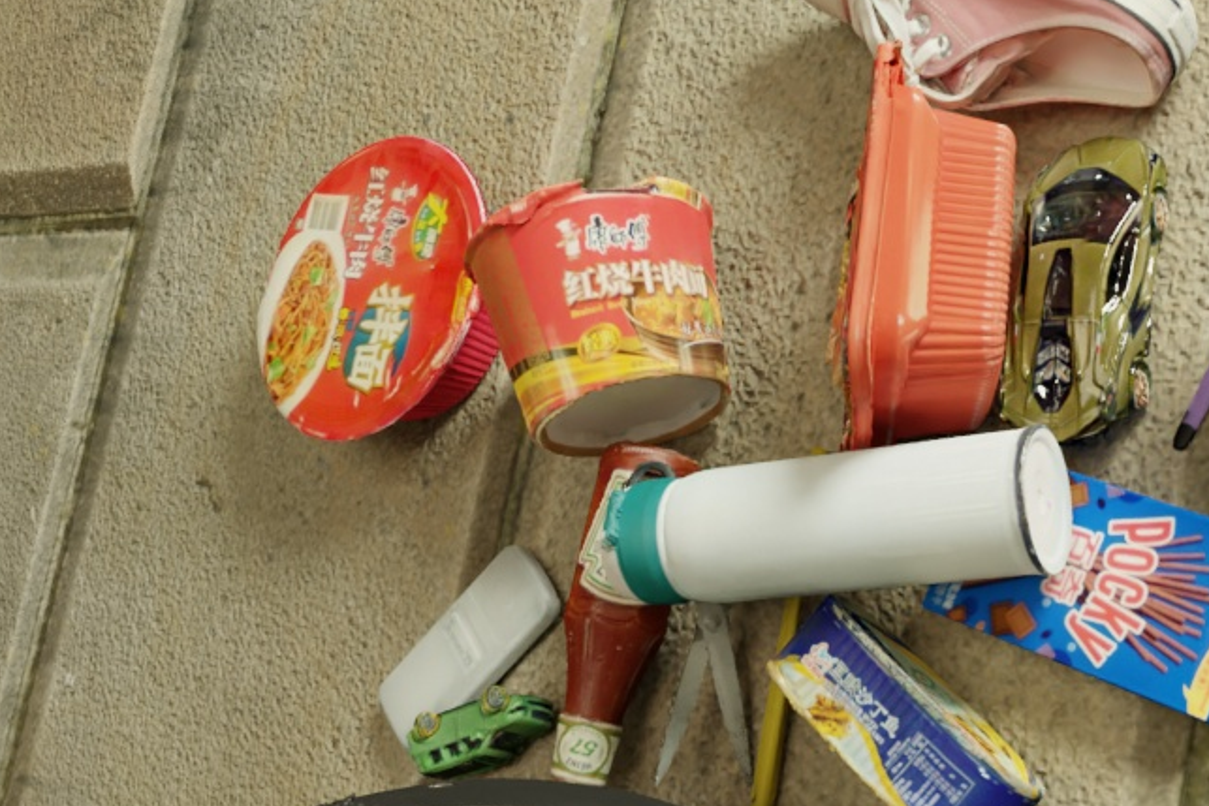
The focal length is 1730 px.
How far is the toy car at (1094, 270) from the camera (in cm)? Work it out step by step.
Edge pixels: (1096, 138), (1071, 440)
Actual span across the view ≈ 14.3 cm
Apparent span = √((1096 − 1071)² + (440 − 138)²) = 303 px
Depth = focal length × actual span ÷ apparent span = 1730 × 14.3 ÷ 303 = 81.6 cm
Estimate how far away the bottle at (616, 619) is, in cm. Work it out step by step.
Edge pixels: (658, 447), (575, 782)
Actual span across the view ≈ 18.4 cm
Apparent span = √((658 − 575)² + (782 − 447)²) = 345 px
Depth = focal length × actual span ÷ apparent span = 1730 × 18.4 ÷ 345 = 92.3 cm
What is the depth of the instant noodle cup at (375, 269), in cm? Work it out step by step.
Edge pixels: (375, 142), (375, 433)
Actual span across the view ≈ 17.9 cm
Apparent span = 433 − 142 = 291 px
Depth = focal length × actual span ÷ apparent span = 1730 × 17.9 ÷ 291 = 106.4 cm
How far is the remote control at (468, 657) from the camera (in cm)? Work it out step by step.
Edge pixels: (545, 570), (393, 734)
Actual span across the view ≈ 13.0 cm
Apparent span = √((545 − 393)² + (734 − 570)²) = 224 px
Depth = focal length × actual span ÷ apparent span = 1730 × 13.0 ÷ 224 = 100.4 cm
